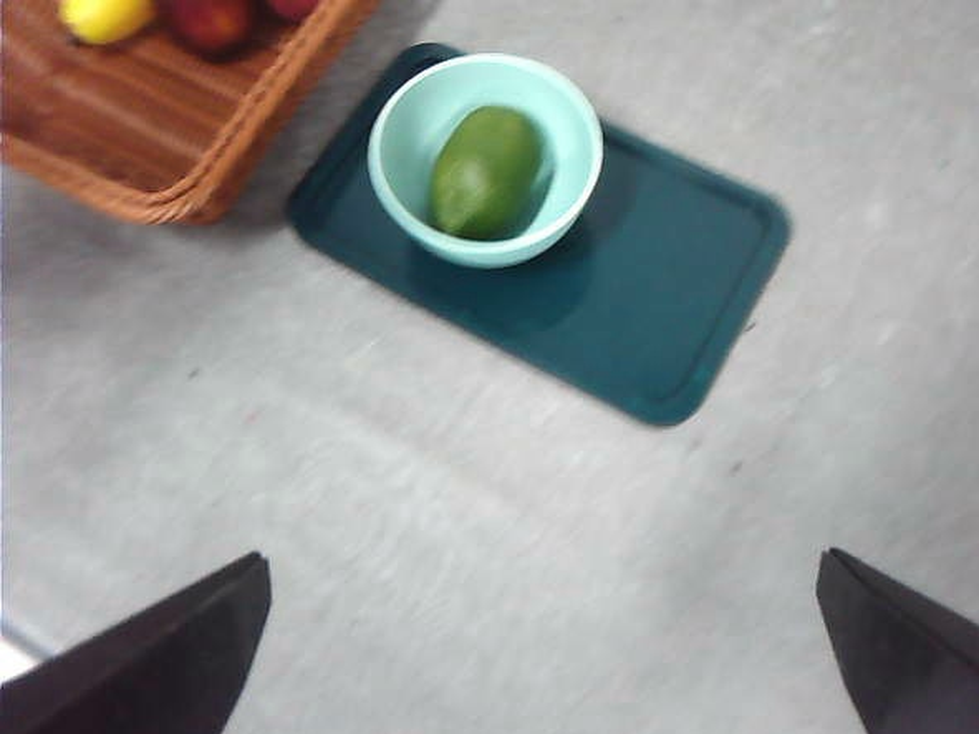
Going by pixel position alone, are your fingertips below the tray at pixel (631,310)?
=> Yes
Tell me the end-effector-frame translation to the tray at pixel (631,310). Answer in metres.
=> 0.051 m to the right, 0.038 m down, 0.316 m forward
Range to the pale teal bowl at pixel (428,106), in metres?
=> 0.421 m
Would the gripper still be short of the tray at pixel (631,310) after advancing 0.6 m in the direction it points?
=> No
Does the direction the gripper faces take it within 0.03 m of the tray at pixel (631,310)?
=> No
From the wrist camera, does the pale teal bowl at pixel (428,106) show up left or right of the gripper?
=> Left
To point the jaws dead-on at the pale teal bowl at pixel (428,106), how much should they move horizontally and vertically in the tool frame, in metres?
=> 0.065 m to the left, 0.071 m up
